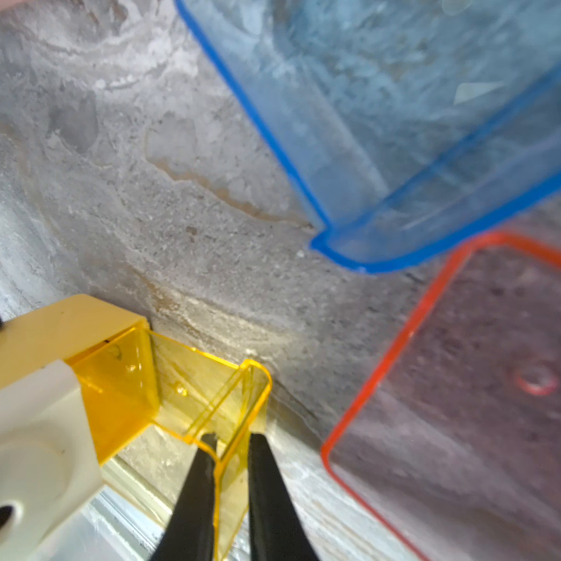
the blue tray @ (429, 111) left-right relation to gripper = Right
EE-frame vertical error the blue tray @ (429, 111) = Up by 87 millimeters
